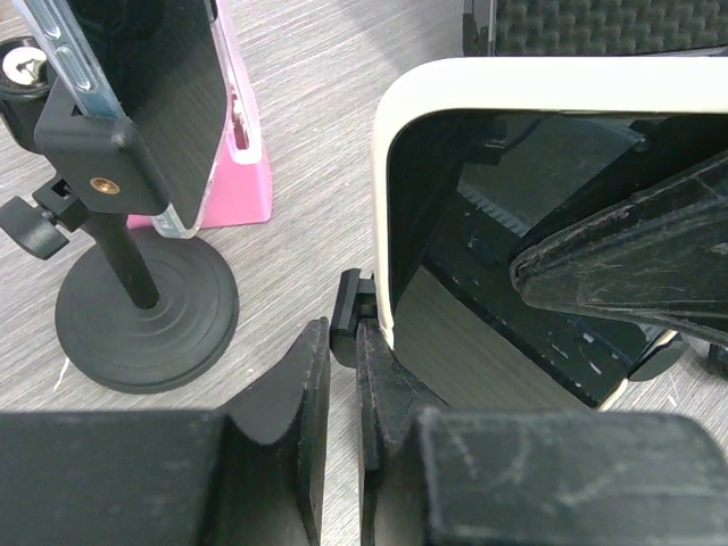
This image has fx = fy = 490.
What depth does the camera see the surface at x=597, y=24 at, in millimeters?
432

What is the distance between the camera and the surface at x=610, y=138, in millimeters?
86

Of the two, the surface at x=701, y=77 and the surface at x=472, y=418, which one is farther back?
surface at x=701, y=77

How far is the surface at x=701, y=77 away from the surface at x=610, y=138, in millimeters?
16

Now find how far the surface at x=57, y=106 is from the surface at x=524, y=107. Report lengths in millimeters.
113

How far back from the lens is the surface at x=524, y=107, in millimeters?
78

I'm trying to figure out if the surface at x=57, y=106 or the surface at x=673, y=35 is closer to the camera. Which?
surface at x=57, y=106

